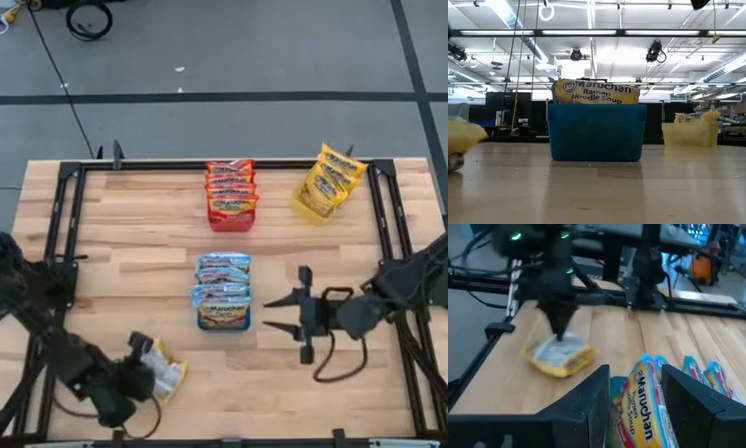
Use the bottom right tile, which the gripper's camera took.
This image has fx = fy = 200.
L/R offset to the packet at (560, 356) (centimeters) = left: 12.4
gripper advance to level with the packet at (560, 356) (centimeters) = 25.0
